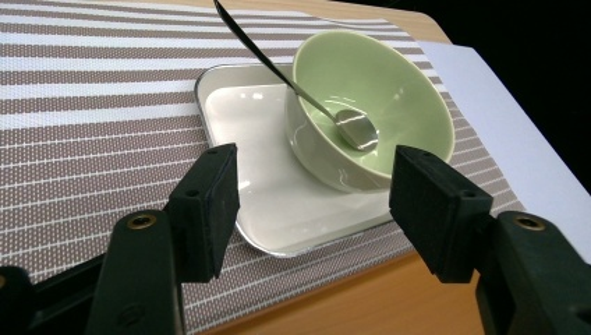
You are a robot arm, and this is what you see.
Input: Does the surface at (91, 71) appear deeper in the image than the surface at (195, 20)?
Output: Nope.
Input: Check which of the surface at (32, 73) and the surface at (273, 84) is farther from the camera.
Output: The surface at (273, 84).
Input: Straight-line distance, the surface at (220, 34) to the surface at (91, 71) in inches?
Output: Approx. 4.4 inches.
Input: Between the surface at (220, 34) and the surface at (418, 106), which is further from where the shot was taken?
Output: The surface at (220, 34).
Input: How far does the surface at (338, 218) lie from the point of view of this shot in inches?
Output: Approx. 8.6 inches.
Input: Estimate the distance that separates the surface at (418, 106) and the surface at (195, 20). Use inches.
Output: Approx. 8.4 inches.
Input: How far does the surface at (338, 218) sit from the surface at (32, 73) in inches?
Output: Approx. 8.9 inches.
